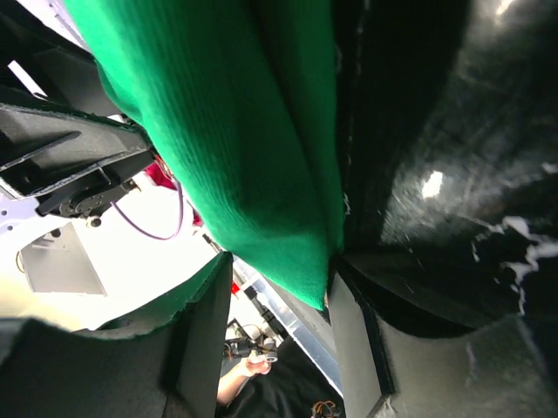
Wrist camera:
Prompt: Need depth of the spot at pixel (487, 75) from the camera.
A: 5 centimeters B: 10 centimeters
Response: A

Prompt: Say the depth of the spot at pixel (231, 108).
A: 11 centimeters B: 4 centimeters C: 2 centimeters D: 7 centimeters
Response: D

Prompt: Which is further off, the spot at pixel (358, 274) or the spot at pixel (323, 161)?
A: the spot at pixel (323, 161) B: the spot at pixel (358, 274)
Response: B

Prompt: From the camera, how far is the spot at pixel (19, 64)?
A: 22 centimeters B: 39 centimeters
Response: A

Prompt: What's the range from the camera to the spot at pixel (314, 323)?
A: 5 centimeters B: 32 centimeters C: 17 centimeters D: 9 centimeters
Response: B

